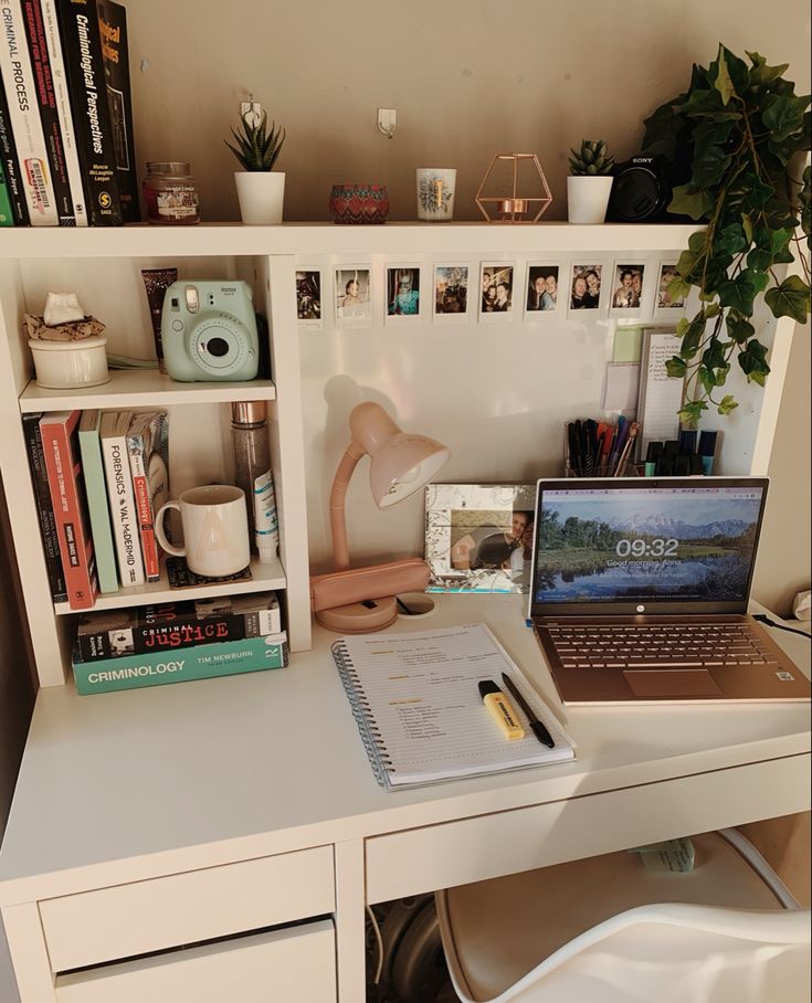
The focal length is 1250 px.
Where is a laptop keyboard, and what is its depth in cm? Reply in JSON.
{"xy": [658, 645], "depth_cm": 157.1}
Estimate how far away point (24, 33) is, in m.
1.287
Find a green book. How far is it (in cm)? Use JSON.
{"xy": [179, 664], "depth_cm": 150.4}
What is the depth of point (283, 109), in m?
1.525
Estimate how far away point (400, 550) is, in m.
1.753
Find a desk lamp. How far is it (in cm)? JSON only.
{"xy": [387, 489], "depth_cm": 150.3}
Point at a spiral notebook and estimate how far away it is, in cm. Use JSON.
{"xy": [436, 705], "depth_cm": 145.8}
